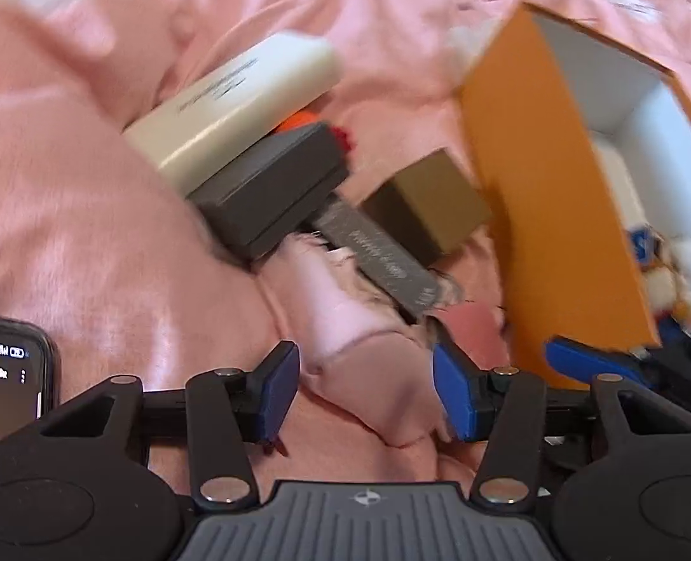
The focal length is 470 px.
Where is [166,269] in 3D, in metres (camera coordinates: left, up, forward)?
(0.059, 0.003, 0.150)

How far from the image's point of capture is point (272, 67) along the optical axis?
11.34 inches

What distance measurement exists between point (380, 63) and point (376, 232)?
0.171 metres

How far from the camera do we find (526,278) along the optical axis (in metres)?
0.301

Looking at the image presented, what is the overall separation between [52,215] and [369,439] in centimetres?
14.2

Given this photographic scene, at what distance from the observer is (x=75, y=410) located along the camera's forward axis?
0.082 m

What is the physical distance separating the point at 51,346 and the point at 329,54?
0.264 metres

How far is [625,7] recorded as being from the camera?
646 millimetres

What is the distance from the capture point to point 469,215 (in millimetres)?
295

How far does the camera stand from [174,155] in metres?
0.248

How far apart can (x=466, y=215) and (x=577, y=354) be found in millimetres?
130

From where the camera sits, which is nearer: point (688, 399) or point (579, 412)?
point (579, 412)

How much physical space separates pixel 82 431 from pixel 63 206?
0.083 meters

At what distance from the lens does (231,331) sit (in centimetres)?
16.0

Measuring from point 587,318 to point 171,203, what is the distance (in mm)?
222

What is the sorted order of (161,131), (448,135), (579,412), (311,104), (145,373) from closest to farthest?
(579,412)
(145,373)
(161,131)
(311,104)
(448,135)

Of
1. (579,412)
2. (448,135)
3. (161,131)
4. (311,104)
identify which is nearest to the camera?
(579,412)

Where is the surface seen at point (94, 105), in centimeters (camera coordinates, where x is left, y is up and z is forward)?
(14.1, 9.4, 22.4)

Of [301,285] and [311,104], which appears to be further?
[311,104]

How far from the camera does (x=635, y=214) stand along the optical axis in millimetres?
418

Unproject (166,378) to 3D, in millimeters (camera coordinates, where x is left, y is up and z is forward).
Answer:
(52, -29, 130)

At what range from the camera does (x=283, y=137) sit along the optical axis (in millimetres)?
240

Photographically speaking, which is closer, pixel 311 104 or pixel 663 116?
pixel 311 104
